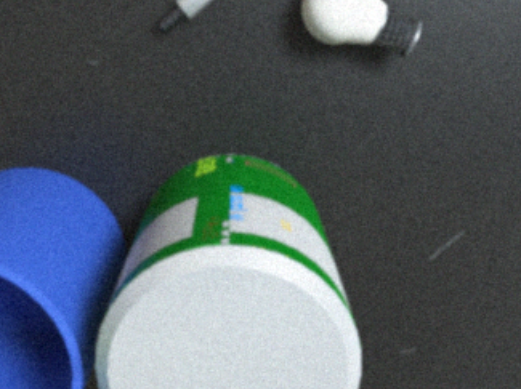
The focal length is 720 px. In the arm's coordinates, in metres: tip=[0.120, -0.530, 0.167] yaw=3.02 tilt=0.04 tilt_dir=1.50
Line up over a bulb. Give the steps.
Bulb: at (356, 15)
Where the gripper would land: (319, 387)
Offset right in the picture ~ 0.019 m
Offset up in the picture ~ 0.092 m
Picture right, in the arm's axes = (cos(yaw), sin(yaw)) = (cos(3.02), sin(3.02)) = (-0.993, 0.121)
Picture up, in the arm's axes = (-sin(yaw), cos(yaw)) = (-0.121, -0.993)
Move = offset right * picture right + offset up * picture up = 0.019 * (-0.993, 0.121) + 0.092 * (-0.121, -0.993) = (-0.030, -0.089) m
Target = tip + move = (0.120, -0.530) + (-0.030, -0.089) = (0.090, -0.619) m
Distance to move = sqrt((-0.030)**2 + (-0.089)**2) = 0.094 m
Lined up before the move (within 0.02 m)? 0.094 >= 0.02, so no
